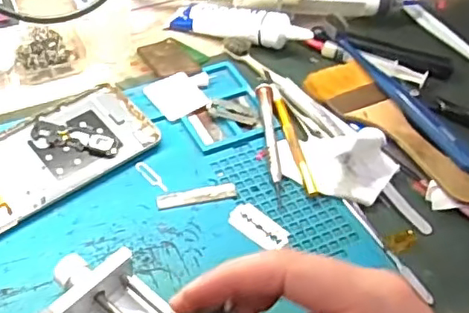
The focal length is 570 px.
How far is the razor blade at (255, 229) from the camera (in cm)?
39.1
